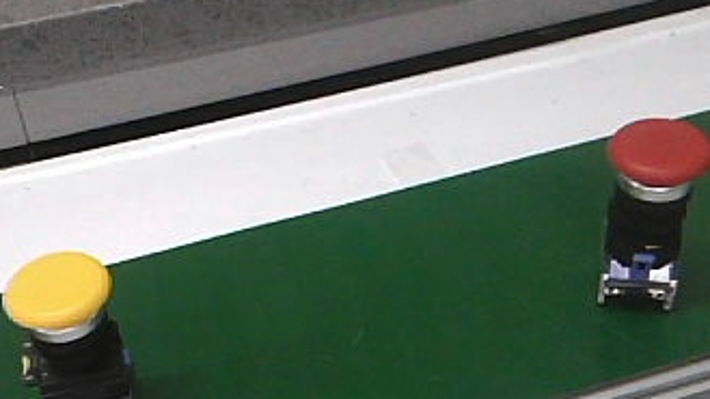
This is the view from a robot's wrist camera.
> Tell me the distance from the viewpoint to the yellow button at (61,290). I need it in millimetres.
Approx. 374 mm
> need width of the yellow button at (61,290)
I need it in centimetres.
Approx. 3.7 cm
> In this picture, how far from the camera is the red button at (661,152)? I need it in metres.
Approx. 0.399 m
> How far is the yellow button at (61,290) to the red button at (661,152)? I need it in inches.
Approx. 9.0 in
